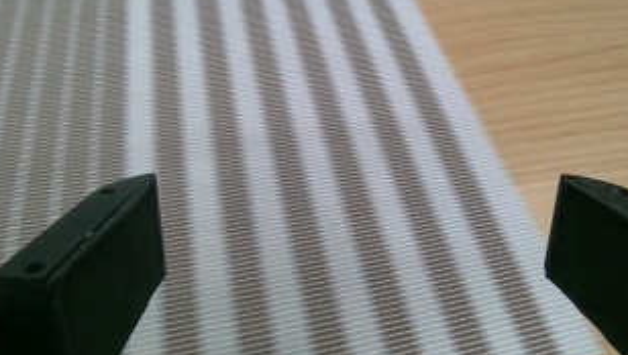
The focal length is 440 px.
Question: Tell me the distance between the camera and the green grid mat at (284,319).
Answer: I don't see any green grid mat in this image.

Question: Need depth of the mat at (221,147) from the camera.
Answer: 0.180 m

